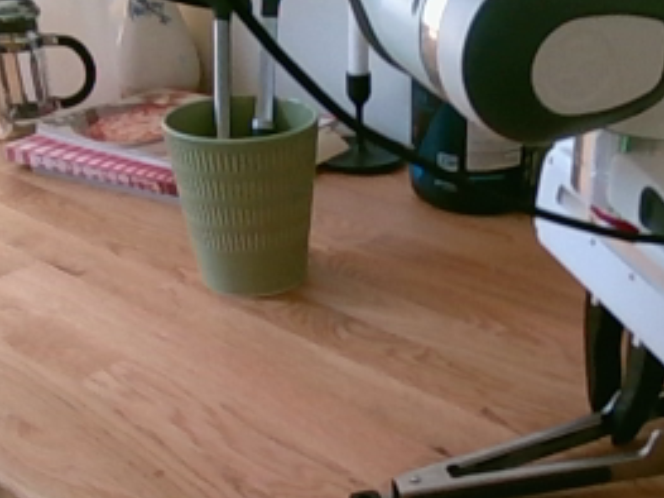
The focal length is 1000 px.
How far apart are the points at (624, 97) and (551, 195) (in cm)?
18.4
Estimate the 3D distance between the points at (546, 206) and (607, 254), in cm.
8.0
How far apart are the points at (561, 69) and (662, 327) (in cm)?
16.6
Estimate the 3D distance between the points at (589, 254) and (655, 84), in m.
0.158
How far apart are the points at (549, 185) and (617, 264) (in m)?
0.091
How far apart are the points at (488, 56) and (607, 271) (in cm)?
19.3
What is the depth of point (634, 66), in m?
0.455
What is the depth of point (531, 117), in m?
0.455
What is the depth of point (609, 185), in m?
0.527
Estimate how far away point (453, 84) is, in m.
0.462
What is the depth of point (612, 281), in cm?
59.0
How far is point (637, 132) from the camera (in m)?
0.508
